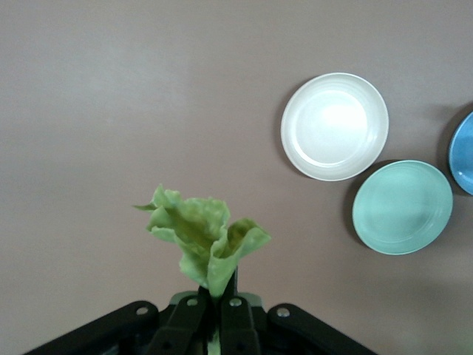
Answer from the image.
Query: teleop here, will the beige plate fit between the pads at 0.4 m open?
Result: Yes
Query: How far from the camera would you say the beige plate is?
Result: Roughly 0.542 m from the viewpoint.
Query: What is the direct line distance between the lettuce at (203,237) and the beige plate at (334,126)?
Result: It comes to 0.467 m.
